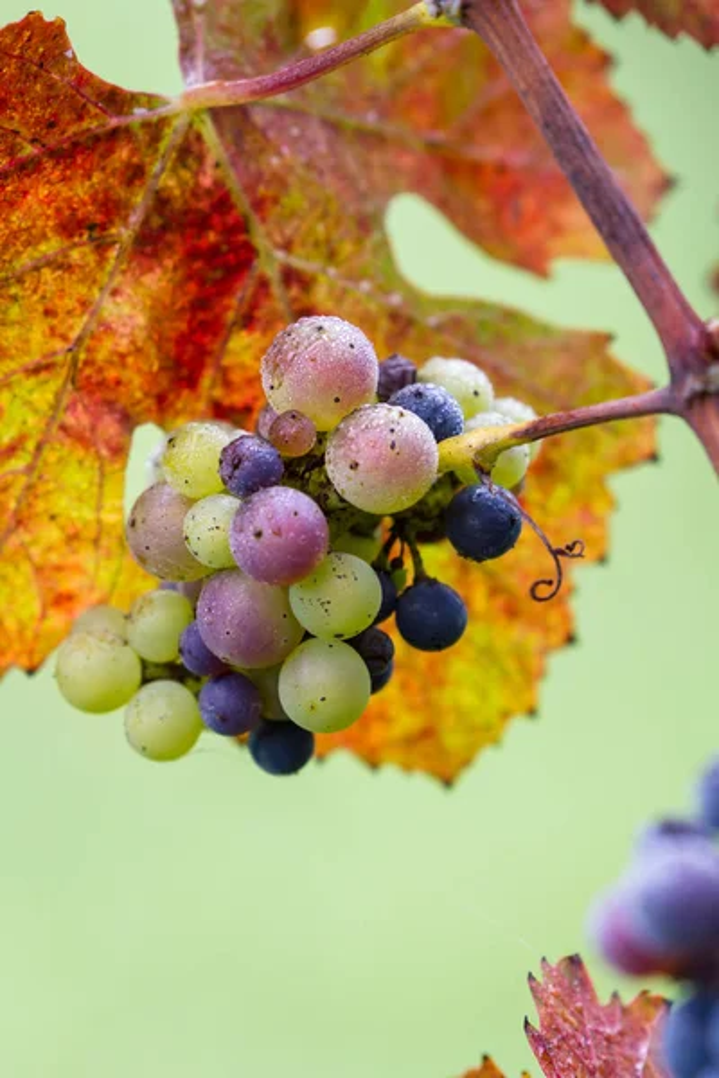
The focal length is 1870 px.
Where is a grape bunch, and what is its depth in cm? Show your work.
Pixel: (297, 550)
Endpoints: (128, 737), (470, 363)
Apparent size = √((470 − 128)² + (737 − 363)²) = 507 px
Actual size ≈ 6.1 cm
Depth = focal length × actual size ÷ apparent size = 1870 × 6.1 ÷ 507 = 22.5 cm
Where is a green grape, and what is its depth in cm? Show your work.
Pixel: (337, 597)
Endpoints: (299, 620), (376, 574)
Apparent size = √((376 − 299)² + (620 − 574)²) = 90 px
Actual size ≈ 1.1 cm
Depth = focal length × actual size ÷ apparent size = 1870 × 1.1 ÷ 90 = 22.9 cm
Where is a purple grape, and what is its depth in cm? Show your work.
Pixel: (247, 620)
Endpoints: (204, 590), (290, 651)
Apparent size = √((290 − 204)² + (651 − 590)²) = 105 px
Actual size ≈ 1.3 cm
Depth = focal length × actual size ÷ apparent size = 1870 × 1.3 ÷ 105 = 23.2 cm
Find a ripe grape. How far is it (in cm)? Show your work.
Pixel: (320, 371)
Endpoints: (261, 374), (378, 365)
Apparent size = √((378 − 261)² + (374 − 365)²) = 117 px
Actual size ≈ 1.4 cm
Depth = focal length × actual size ÷ apparent size = 1870 × 1.4 ÷ 117 = 22.4 cm
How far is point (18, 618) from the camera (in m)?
0.27
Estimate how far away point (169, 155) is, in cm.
26.2
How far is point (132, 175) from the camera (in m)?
0.26
